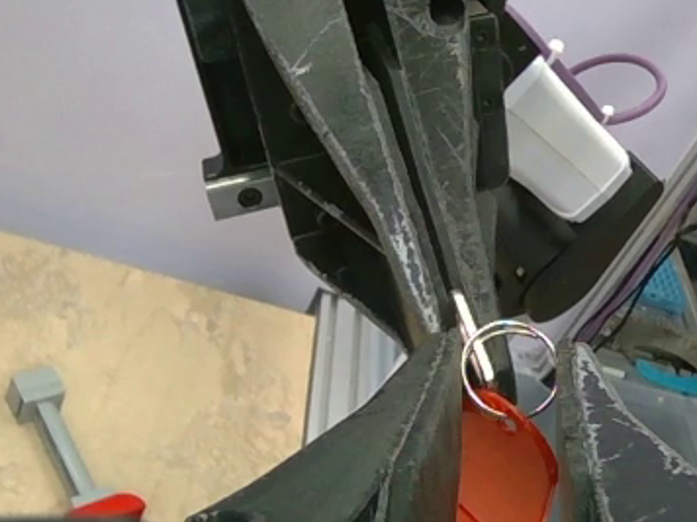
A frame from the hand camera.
what depth is pixel (6, 247) at
Give it in cm. Round it. Digits only. 93
what depth is pixel (423, 401) at
Give it in cm. Round it. Digits only. 11
Camera-wise, pixel (361, 176) or pixel (267, 98), which is closer? pixel (361, 176)
Report the depth value at pixel (633, 253). Give it in cm. Round it. Digits only. 89
Depth reading at pixel (545, 481) in cm? Round it. Digits only. 15
What is the distance between the camera and pixel (98, 329) in cm? Round it. Digits only. 89
I want to know how far pixel (633, 253) is from pixel (6, 247). Give it in cm. Round it. Digits only. 64
